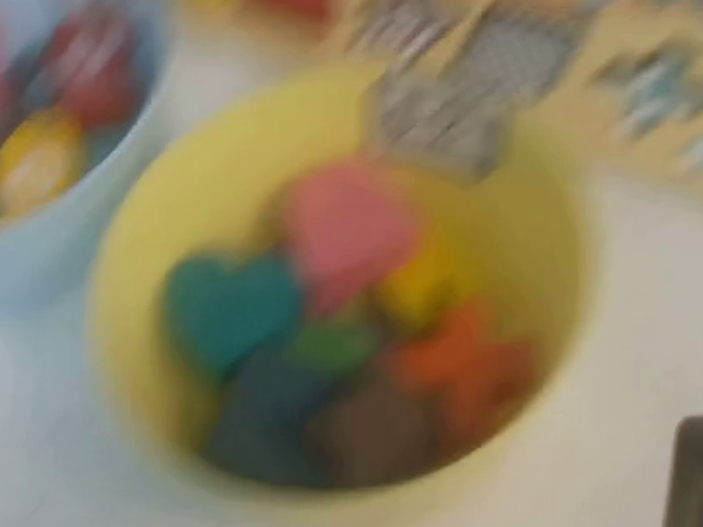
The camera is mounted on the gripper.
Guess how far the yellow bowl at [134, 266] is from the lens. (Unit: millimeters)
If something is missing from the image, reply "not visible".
278 millimetres

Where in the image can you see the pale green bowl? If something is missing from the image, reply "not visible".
not visible

